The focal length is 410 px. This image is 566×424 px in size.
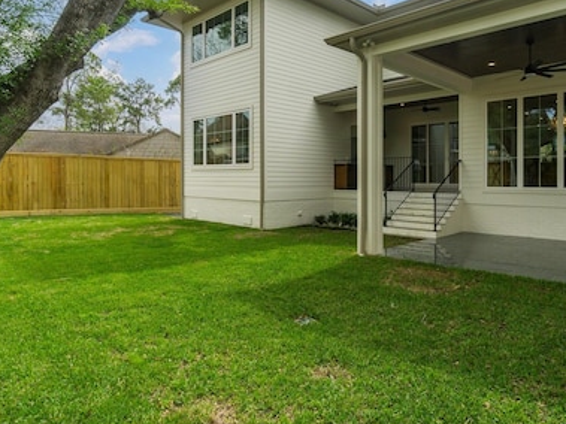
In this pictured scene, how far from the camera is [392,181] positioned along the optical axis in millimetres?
11155

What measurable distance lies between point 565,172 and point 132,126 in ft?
101

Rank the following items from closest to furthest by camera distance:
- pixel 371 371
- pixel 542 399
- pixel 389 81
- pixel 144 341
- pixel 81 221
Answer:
1. pixel 542 399
2. pixel 371 371
3. pixel 144 341
4. pixel 389 81
5. pixel 81 221

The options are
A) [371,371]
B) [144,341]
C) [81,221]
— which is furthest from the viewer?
[81,221]

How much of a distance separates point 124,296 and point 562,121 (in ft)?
25.7

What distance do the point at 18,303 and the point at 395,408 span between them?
13.5 ft

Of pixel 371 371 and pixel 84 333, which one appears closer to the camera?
pixel 371 371

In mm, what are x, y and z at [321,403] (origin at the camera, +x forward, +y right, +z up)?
(2501, 247, -1114)

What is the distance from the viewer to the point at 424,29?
5336 millimetres

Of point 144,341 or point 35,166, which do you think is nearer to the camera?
point 144,341

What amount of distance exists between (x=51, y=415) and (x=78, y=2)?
4475 millimetres

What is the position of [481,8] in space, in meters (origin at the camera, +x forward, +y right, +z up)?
(4.55, 2.41, 2.48)

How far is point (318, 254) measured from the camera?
6.71m

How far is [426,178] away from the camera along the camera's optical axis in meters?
10.9

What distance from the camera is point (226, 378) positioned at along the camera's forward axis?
291cm

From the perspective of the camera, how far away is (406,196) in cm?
948

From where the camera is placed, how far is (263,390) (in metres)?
2.72

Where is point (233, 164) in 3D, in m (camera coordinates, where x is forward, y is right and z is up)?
(10.65, -1.15, 1.21)

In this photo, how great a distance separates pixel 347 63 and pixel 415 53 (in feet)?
15.6

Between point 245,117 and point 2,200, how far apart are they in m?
7.88

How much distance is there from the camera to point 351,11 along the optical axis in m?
10.7

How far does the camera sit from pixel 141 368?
3165mm
